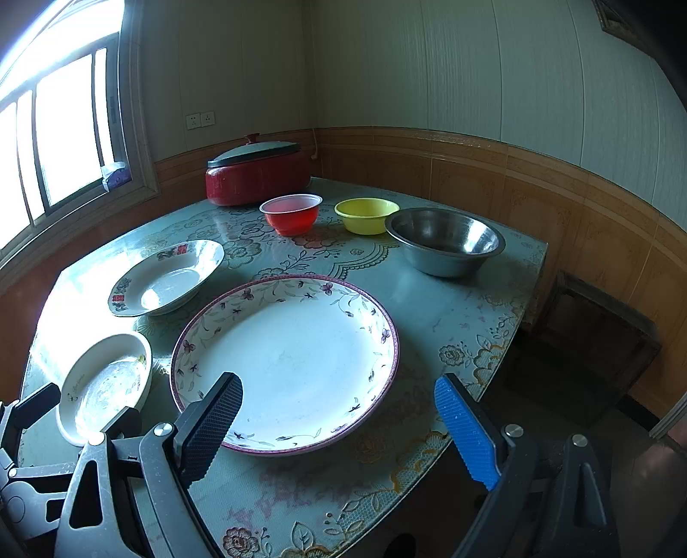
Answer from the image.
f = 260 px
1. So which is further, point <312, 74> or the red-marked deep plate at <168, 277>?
The farther one is point <312, 74>.
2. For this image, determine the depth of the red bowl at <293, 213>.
Somewhere near 42.4 cm.
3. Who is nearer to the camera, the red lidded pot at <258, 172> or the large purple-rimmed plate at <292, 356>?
It looks like the large purple-rimmed plate is nearer.
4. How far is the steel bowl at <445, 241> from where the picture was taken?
Around 40.1 cm.
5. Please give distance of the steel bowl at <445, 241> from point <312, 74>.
Best guess: 174.8 cm.
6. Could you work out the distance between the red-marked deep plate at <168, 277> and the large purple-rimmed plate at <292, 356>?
I'd say 28.0 cm.
